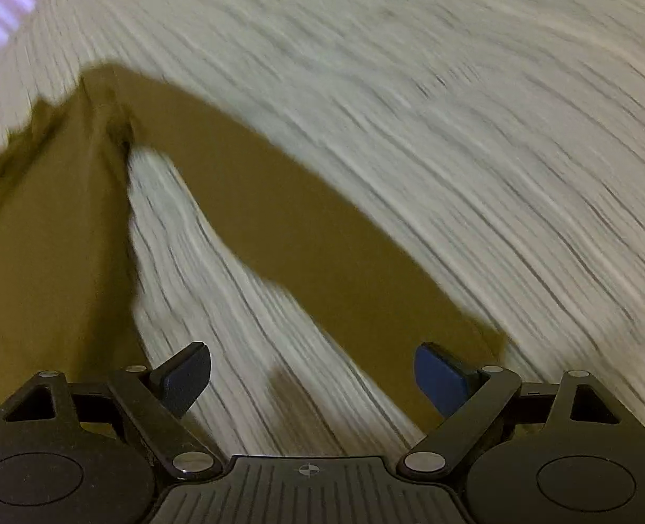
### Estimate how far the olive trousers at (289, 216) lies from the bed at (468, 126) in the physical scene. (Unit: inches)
4.5 inches

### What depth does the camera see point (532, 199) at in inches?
7.0 inches

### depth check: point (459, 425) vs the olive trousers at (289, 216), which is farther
the olive trousers at (289, 216)

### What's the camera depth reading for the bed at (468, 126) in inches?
8.0 inches

